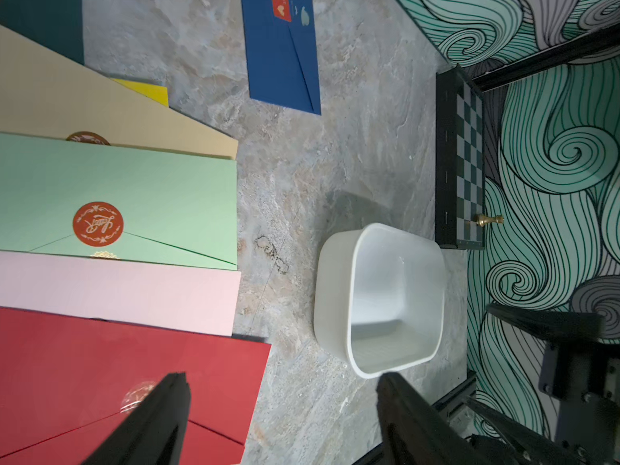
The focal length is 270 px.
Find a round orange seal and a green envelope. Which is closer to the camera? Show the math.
Round orange seal: at (98, 223), depth ~ 19.6 cm
Green envelope: at (8, 194), depth ~ 16.7 cm
Depths: 16.7 < 19.6
Closer to the camera: green envelope
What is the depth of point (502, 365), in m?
0.67
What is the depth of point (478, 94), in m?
0.63
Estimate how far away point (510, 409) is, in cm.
64.7
